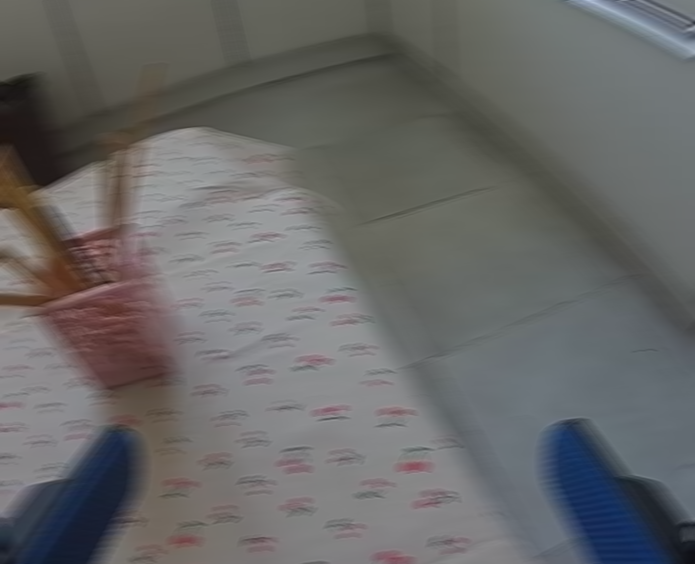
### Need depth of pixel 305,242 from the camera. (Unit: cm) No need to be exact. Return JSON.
{"answer_cm": 46}

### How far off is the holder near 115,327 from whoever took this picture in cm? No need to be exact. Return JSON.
{"answer_cm": 33}

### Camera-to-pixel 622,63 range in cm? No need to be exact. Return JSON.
{"answer_cm": 55}

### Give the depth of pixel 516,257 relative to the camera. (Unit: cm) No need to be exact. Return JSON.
{"answer_cm": 78}

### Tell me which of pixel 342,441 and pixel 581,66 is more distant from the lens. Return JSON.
{"answer": "pixel 581,66"}

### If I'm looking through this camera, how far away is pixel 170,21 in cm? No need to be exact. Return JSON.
{"answer_cm": 111}

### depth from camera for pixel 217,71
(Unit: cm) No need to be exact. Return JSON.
{"answer_cm": 126}

